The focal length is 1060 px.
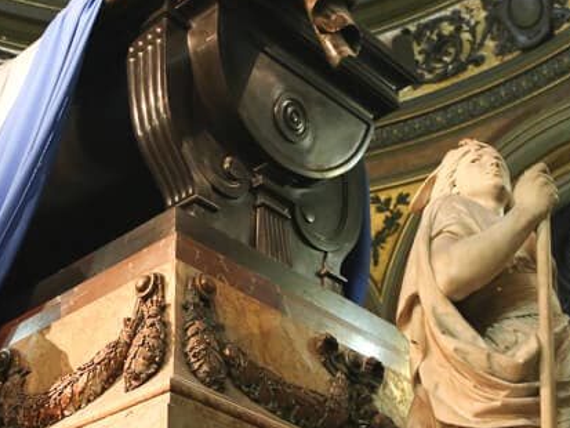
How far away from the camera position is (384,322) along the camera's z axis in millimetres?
3168

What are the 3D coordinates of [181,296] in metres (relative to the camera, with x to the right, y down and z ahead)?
(-0.23, 0.18, 2.36)

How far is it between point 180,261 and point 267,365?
1.01 ft

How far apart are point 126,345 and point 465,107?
7.27 metres

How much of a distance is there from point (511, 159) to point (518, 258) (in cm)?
607

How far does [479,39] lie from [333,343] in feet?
23.7

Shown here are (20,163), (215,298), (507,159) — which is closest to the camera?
(215,298)

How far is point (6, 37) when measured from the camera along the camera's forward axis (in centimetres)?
965

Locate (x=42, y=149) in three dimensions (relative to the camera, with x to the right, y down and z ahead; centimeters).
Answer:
(-70, -18, 300)

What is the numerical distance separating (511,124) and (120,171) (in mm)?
6025

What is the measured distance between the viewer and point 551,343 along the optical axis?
2.33m

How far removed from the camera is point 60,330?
260cm

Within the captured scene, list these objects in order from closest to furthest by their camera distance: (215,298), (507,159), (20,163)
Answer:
(215,298) < (20,163) < (507,159)

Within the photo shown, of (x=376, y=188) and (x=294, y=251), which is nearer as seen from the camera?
(x=294, y=251)

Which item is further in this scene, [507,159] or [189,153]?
[507,159]

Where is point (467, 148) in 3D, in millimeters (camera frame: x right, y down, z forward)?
(510, -187, 3056)

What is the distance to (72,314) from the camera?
260 cm

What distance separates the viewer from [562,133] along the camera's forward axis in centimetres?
852

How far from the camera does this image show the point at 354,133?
3.35 m

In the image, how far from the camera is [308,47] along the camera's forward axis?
10.5 feet

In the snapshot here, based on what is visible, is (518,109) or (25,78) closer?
(25,78)

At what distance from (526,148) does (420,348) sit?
630 cm

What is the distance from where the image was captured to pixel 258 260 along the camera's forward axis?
2.72 metres
